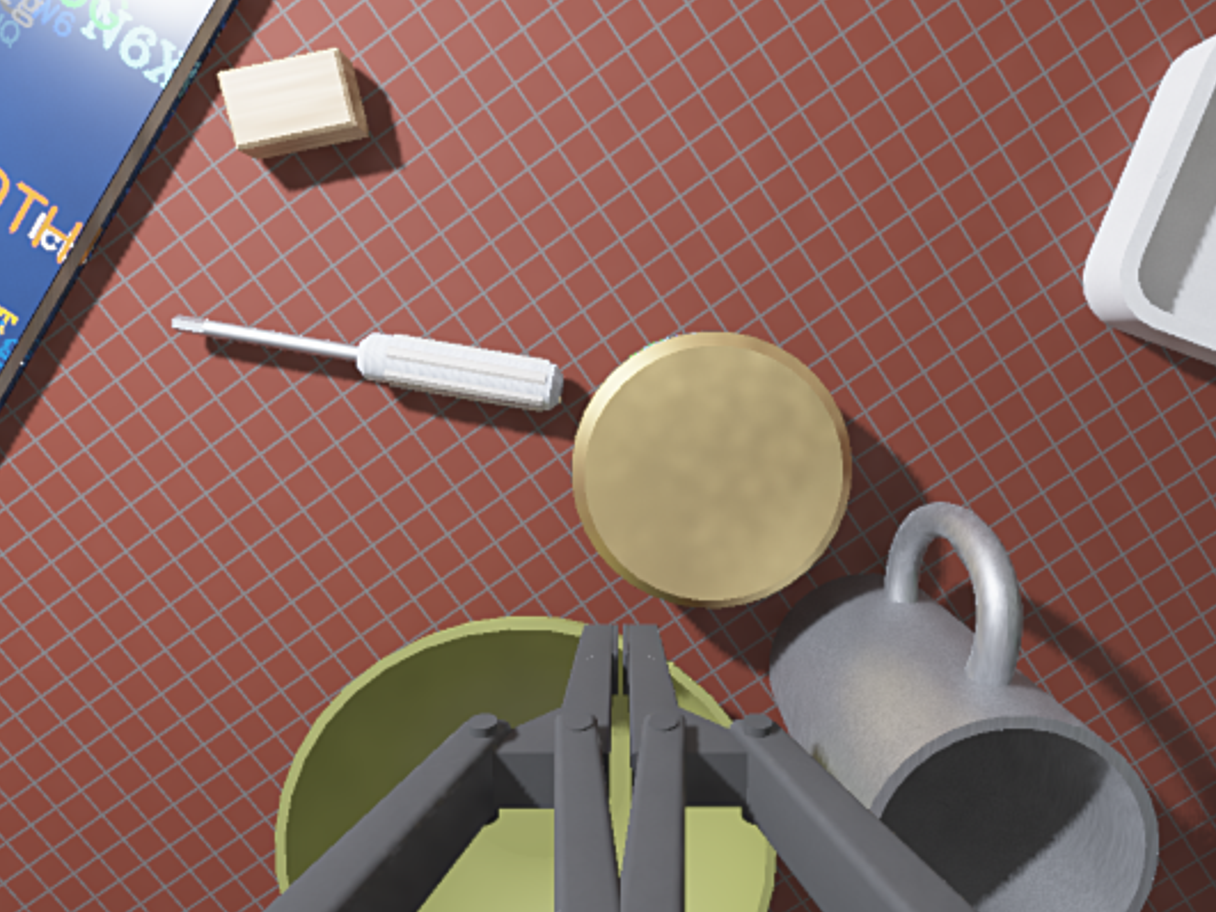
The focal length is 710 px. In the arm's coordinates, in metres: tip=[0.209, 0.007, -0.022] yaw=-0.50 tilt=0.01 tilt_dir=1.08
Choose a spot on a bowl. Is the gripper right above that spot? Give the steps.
Bowl: pixel (511, 855)
Going straight down, the gripper lands at: (620, 565)
Offset right in the picture: about -0.040 m
Offset up in the picture: about -0.120 m
Picture right, in the arm's axes = (cos(yaw), sin(yaw)) = (cos(-0.50), sin(-0.50)) = (0.878, -0.479)
Picture up, in the arm's axes = (-sin(yaw), cos(yaw)) = (0.479, 0.878)
Move = offset right * picture right + offset up * picture up = -0.040 * (0.878, -0.479) + (-0.120) * (0.479, 0.878) = (-0.093, -0.086) m
Goal = tip + move = (0.209, 0.007) + (-0.093, -0.086) = (0.116, -0.079) m
Distance to move = sqrt((-0.093)^2 + (-0.086)^2) = 0.127 m
Lined up (within 0.02 m)? 0.127 >= 0.02, so no
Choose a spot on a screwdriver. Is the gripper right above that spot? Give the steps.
Screwdriver: pixel (415, 363)
Going straight down, the gripper lands at: (620, 565)
Offset right in the picture: about -0.065 m
Offset up in the picture: about 0.060 m
Picture right, in the arm's axes = (cos(yaw), sin(yaw)) = (cos(-0.50), sin(-0.50)) = (0.878, -0.479)
Picture up, in the arm's axes = (-sin(yaw), cos(yaw)) = (0.479, 0.878)
Move = offset right * picture right + offset up * picture up = -0.065 * (0.878, -0.479) + 0.060 * (0.479, 0.878) = (-0.028, 0.084) m
Goal = tip + move = (0.209, 0.007) + (-0.028, 0.084) = (0.181, 0.091) m
Distance to move = sqrt((-0.028)^2 + 0.084^2) = 0.089 m
Lined up (within 0.02 m)? 0.089 >= 0.02, so no
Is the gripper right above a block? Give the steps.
Block: pixel (294, 104)
Going straight down, the gripper lands at: (620, 565)
Offset right in the picture: about -0.100 m
Offset up in the picture: about 0.138 m
Picture right, in the arm's axes = (cos(yaw), sin(yaw)) = (cos(-0.50), sin(-0.50)) = (0.878, -0.479)
Picture up, in the arm's axes = (-sin(yaw), cos(yaw)) = (0.479, 0.878)
Move = offset right * picture right + offset up * picture up = -0.100 * (0.878, -0.479) + 0.138 * (0.479, 0.878) = (-0.022, 0.169) m
Goal = tip + move = (0.209, 0.007) + (-0.022, 0.169) = (0.187, 0.176) m
Distance to move = sqrt((-0.022)^2 + 0.169^2) = 0.170 m
Lined up (within 0.02 m)? 0.170 >= 0.02, so no
